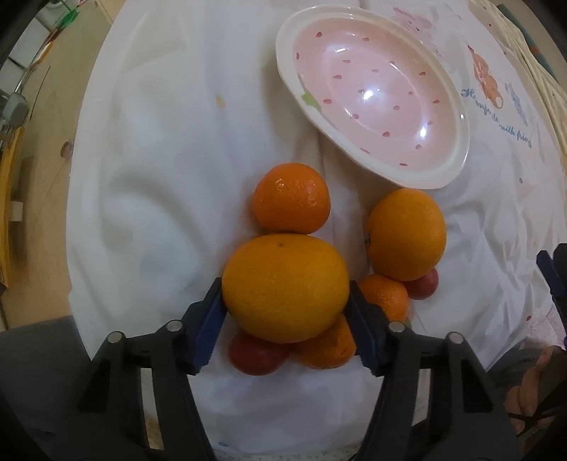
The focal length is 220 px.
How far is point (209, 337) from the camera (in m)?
0.079
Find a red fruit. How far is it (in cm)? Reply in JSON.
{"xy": [252, 356], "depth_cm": 10.5}
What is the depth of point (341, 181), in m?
0.147
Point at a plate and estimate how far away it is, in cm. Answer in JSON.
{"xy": [365, 82], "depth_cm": 15.7}
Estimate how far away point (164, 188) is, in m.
0.110
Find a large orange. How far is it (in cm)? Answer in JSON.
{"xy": [284, 284], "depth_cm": 8.9}
